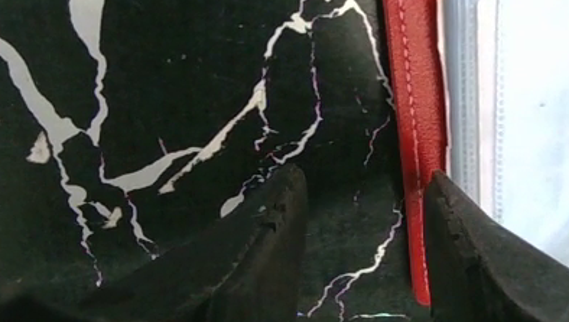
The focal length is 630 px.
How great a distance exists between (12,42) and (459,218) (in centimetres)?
9.2

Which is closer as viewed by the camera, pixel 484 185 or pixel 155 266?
pixel 155 266

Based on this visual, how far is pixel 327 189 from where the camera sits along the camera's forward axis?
0.159m

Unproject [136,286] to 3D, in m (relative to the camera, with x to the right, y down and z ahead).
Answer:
(-0.018, 0.016, 0.083)

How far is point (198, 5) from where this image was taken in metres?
0.129

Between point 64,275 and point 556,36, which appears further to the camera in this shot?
point 64,275

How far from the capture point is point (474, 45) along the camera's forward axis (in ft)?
0.418

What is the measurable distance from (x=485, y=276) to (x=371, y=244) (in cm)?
9.0

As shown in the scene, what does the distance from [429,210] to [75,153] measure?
78 mm

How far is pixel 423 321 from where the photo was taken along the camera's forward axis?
19.1 cm

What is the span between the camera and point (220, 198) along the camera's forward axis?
15.6 centimetres

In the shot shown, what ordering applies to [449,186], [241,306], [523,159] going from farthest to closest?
[523,159] → [449,186] → [241,306]

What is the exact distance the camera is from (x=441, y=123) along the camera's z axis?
0.145 meters

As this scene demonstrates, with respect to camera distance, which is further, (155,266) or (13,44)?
(13,44)

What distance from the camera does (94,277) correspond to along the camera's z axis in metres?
0.165

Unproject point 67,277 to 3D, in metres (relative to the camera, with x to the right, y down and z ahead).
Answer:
(-0.052, 0.028, 0.163)

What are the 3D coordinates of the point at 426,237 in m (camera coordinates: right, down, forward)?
(0.031, 0.016, 0.134)

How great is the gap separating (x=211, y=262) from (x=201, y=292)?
0.041 ft

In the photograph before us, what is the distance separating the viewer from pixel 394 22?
132 millimetres

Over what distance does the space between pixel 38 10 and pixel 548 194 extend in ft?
0.403

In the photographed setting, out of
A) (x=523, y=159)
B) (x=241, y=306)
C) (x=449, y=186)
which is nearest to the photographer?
(x=241, y=306)

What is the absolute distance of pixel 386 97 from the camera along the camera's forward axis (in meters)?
0.146

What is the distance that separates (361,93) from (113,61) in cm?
5.4
